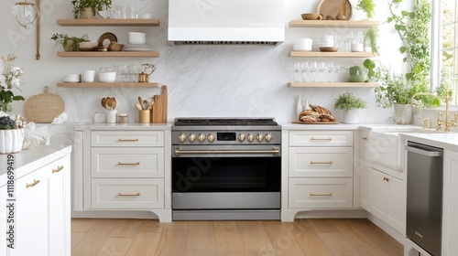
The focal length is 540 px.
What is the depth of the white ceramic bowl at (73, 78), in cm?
506.6
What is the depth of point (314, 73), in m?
5.10
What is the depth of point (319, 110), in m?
5.14
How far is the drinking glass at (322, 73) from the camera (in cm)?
512.9
